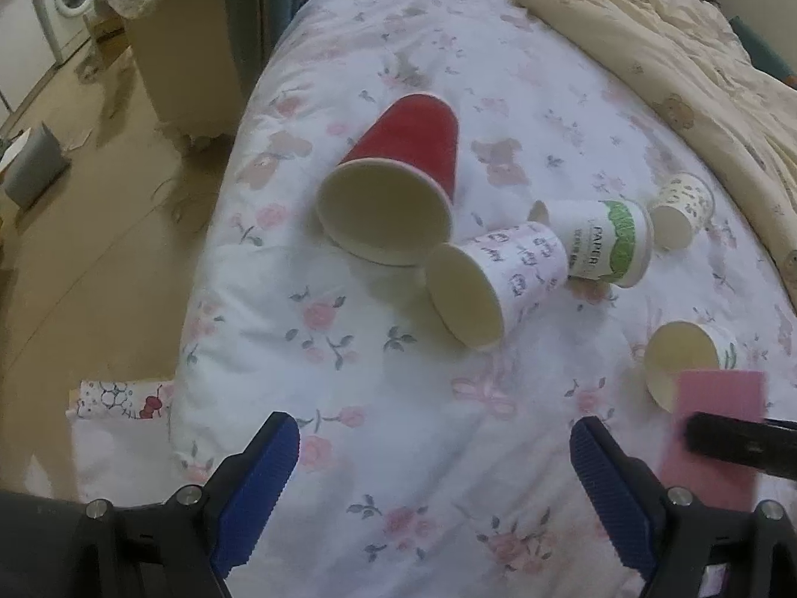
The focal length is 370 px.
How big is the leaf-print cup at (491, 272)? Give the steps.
Physical size ≈ 8.9 cm
Opposite edges: (442, 317), (545, 226)
Size in pixels = √((545 - 442)² + (317 - 226)²) = 137 px
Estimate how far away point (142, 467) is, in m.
0.404
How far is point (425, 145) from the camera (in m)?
0.211
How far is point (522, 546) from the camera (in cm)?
19.6
